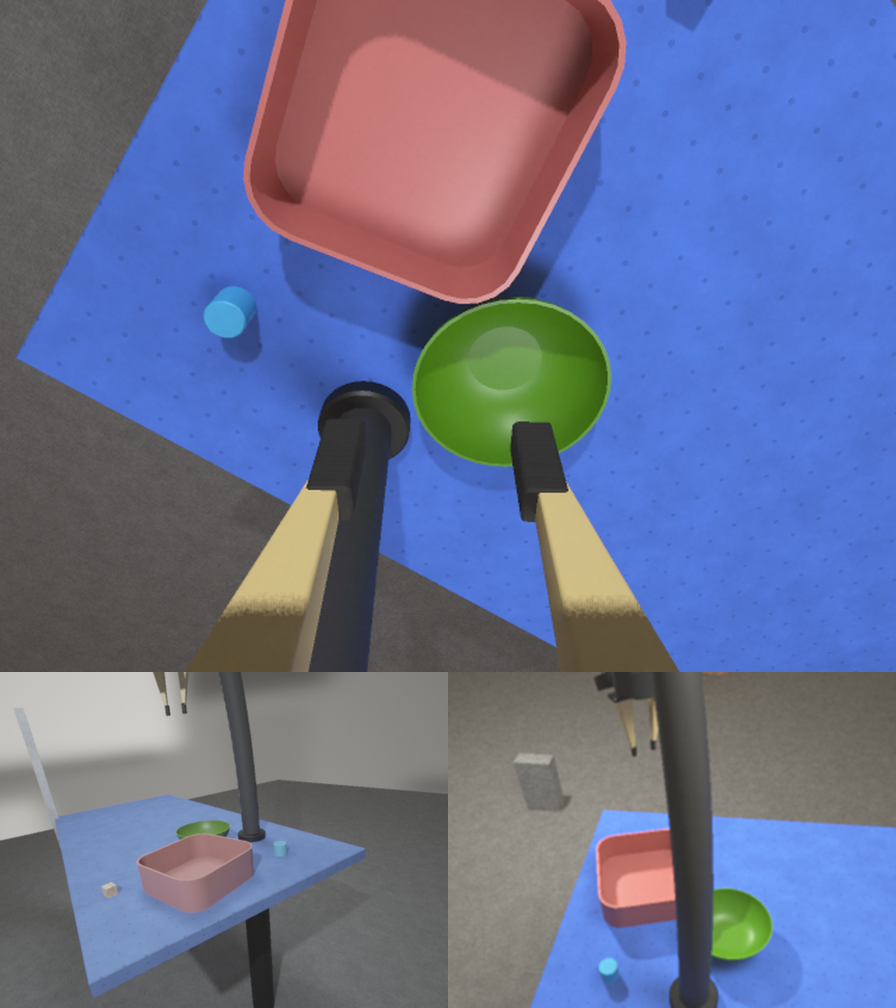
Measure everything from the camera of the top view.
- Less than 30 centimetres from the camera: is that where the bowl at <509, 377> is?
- No.
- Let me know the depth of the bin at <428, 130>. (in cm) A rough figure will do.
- 42 centimetres.
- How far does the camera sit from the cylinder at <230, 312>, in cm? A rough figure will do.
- 46 centimetres.
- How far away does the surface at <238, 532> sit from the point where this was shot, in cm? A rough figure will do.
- 166 centimetres.
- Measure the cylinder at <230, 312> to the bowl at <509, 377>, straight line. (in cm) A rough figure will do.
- 26 centimetres.
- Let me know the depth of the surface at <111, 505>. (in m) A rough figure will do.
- 1.60 metres.
